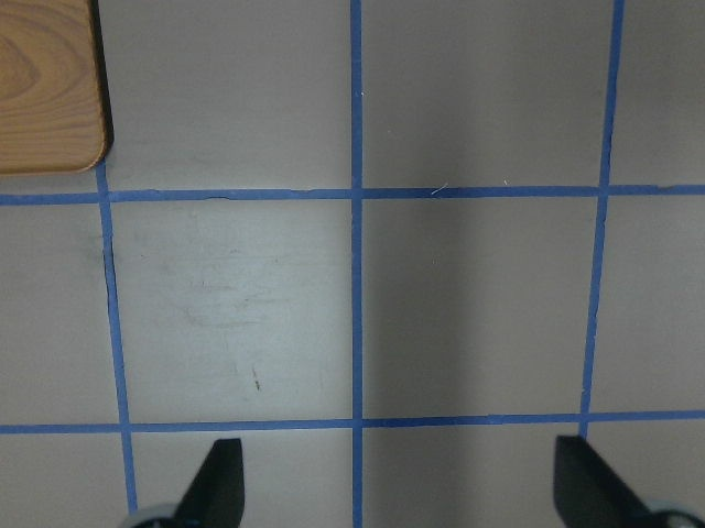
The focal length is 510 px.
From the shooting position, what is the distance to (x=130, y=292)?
50.2cm

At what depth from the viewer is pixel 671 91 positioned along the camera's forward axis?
482 mm

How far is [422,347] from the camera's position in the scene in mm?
521

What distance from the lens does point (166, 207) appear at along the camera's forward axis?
489mm

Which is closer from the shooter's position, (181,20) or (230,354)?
(181,20)

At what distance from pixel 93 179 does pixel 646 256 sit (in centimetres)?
54.6

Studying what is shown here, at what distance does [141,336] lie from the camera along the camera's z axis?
1.676ft

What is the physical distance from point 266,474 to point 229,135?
35.2cm

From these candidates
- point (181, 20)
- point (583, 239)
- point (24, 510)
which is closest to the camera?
point (181, 20)

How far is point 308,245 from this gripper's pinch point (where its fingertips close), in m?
0.352

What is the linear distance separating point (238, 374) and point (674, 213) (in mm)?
466

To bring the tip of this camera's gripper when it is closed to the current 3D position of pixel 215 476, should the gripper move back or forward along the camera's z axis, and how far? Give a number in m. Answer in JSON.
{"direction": "back", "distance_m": 0.038}

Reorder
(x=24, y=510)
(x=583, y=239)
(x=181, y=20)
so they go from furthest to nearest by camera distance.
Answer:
(x=24, y=510) → (x=583, y=239) → (x=181, y=20)

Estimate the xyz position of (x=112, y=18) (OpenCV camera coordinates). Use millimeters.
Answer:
(-220, -221, 457)

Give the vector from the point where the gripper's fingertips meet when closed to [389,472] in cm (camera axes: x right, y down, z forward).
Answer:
(2.2, 16.6, 38.5)

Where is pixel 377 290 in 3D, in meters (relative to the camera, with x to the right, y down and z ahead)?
(0.020, 0.028, 0.509)

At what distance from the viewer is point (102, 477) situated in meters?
0.538

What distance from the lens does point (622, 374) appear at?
53.3cm

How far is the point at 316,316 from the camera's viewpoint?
51.2cm

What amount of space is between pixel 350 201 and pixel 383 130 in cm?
7.4

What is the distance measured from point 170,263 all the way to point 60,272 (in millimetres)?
108

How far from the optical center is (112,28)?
45.8 cm

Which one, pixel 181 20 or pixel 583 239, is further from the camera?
pixel 583 239

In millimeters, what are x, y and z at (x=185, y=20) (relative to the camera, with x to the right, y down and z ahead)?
(-155, -220, 459)

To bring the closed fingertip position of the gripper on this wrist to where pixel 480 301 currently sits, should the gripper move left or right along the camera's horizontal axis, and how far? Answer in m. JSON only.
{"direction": "right", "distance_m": 0.113}

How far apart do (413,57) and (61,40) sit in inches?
12.56

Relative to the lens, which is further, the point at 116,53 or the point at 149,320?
the point at 149,320
